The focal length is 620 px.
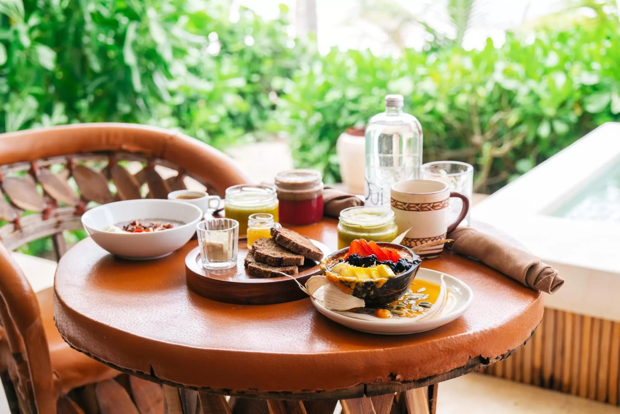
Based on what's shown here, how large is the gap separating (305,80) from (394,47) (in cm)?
294

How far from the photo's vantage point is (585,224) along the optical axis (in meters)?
2.15

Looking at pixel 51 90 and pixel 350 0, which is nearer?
pixel 51 90

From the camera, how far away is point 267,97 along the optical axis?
6.49 metres

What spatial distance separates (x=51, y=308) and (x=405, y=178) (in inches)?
40.0

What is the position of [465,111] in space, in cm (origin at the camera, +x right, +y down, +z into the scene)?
(104, -64, 411)

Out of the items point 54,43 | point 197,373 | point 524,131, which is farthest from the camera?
point 524,131

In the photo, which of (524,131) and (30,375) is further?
(524,131)

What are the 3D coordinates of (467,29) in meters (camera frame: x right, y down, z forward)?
(1.37, -1.55, 5.38)

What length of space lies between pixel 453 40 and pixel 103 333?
4.90m

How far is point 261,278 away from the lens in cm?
115

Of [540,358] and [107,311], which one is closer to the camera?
[107,311]

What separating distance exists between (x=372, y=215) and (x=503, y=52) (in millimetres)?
3226

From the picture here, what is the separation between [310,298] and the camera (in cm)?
111

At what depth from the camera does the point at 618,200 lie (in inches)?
115

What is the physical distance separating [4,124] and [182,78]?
3.73 ft

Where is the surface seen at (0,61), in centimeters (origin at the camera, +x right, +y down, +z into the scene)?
(-134, -63, 266)

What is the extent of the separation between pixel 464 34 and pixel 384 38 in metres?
2.36

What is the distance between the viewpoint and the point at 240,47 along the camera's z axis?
6.08 meters

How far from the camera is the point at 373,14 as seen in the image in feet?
25.5

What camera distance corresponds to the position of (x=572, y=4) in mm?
5184

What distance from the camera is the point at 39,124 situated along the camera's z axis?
3.12 metres

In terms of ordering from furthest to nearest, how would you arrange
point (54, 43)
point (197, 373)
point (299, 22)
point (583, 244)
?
point (299, 22) > point (54, 43) > point (583, 244) > point (197, 373)
